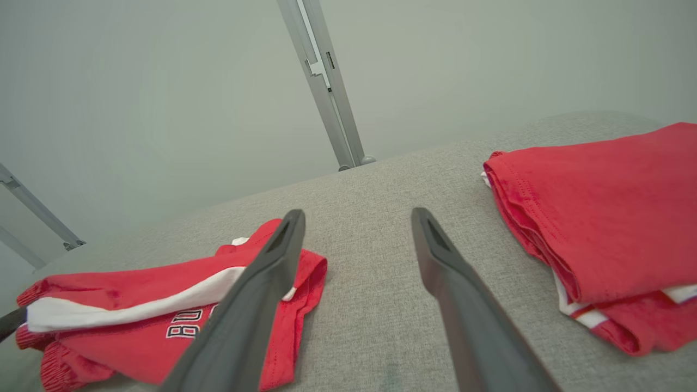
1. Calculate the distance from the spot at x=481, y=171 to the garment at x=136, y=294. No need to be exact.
355 millimeters
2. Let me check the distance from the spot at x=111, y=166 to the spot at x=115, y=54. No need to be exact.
320 millimeters
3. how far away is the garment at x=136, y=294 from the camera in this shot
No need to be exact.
224 millimeters
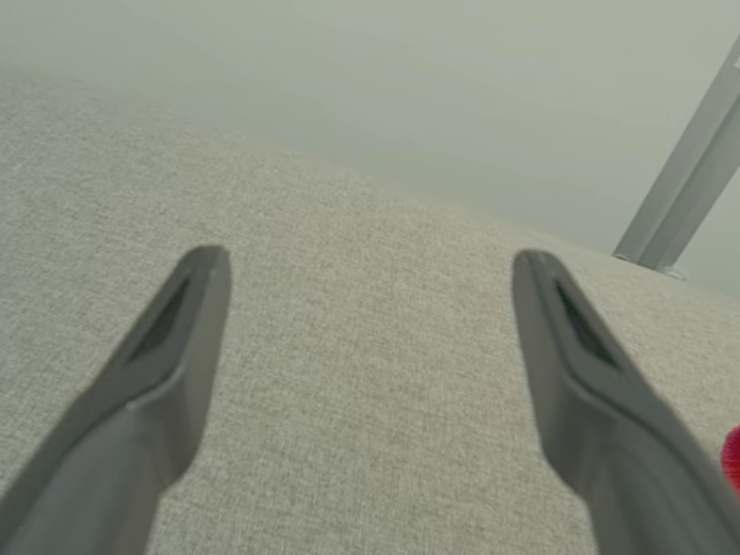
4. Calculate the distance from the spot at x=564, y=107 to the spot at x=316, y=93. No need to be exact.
256 millimeters
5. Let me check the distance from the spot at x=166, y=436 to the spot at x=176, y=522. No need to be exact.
155 millimeters
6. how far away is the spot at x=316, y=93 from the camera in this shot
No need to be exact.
743 millimeters
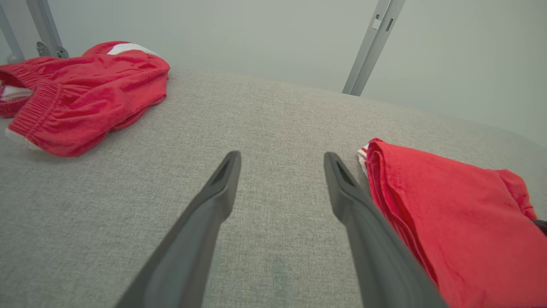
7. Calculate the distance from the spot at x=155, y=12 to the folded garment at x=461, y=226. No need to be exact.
812 millimeters
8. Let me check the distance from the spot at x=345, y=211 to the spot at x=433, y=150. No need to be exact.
302 millimeters
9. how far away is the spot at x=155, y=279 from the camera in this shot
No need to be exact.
52 millimeters
